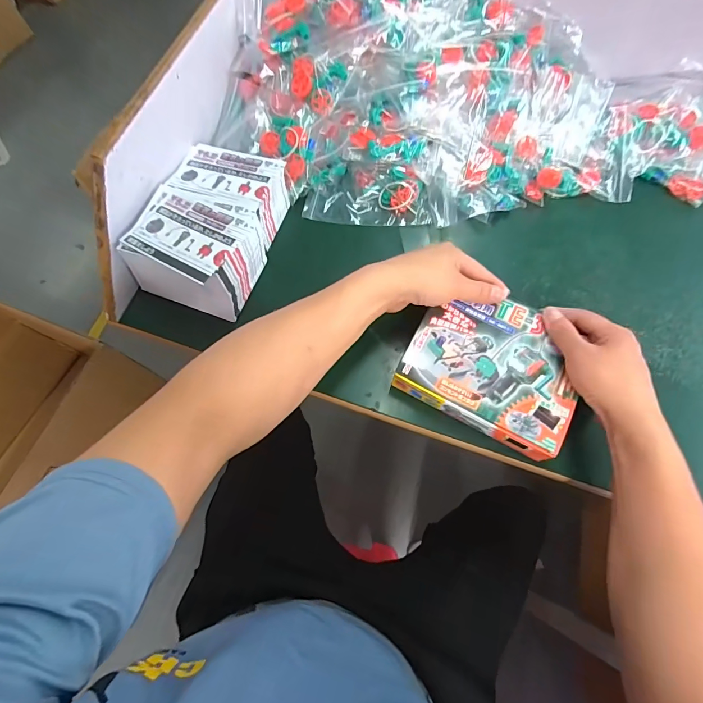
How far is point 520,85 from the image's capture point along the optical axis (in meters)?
0.518

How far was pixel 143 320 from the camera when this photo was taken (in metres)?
0.502

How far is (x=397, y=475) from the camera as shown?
117.4 centimetres

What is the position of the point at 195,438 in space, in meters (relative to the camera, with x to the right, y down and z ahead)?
(-0.108, 0.060, 0.270)

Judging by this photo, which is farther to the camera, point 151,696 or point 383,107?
point 383,107

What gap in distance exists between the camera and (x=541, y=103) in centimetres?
52.0

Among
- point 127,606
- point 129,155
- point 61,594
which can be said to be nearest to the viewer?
point 61,594

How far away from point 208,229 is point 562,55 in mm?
542

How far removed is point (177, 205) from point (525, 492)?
0.620 m

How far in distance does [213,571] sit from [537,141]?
2.408ft

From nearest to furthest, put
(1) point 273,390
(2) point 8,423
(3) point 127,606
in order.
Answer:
1. (3) point 127,606
2. (1) point 273,390
3. (2) point 8,423

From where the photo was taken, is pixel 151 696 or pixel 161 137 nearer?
pixel 151 696

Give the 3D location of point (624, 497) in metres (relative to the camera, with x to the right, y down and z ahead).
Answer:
(0.231, 0.123, 0.330)

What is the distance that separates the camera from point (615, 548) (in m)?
0.325

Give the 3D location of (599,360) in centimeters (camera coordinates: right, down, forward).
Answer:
(22.5, 0.8, 35.4)

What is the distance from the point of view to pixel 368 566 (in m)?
0.602

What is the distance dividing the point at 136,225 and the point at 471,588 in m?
0.642

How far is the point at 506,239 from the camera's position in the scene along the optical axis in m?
0.500

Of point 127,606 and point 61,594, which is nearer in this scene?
point 61,594

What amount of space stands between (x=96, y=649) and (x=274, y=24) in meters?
0.669

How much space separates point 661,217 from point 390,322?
38.8cm

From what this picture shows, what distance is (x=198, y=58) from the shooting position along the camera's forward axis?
0.475 meters

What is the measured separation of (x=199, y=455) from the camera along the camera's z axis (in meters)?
0.275
